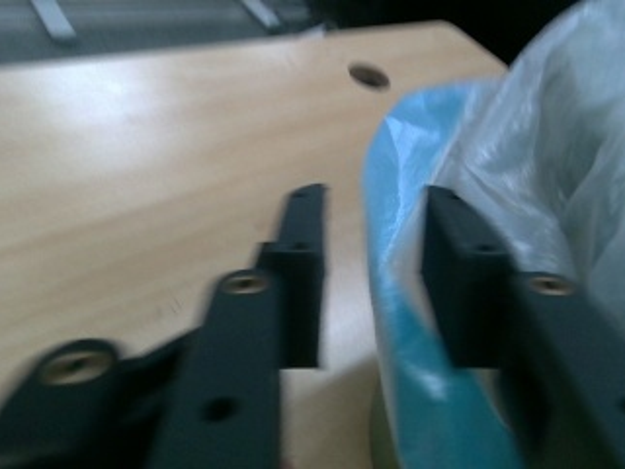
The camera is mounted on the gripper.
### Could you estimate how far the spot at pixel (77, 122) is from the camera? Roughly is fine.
The depth is 0.32 m.

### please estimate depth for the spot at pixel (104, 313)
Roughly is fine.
Approximately 0.24 m.

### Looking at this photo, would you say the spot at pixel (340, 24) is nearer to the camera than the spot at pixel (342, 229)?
no

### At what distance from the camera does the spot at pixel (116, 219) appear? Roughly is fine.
Approximately 0.27 m.

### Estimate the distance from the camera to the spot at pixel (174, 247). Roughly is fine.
0.27 m.

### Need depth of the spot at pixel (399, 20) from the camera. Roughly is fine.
The camera is 1.54 m from the spot at pixel (399, 20).

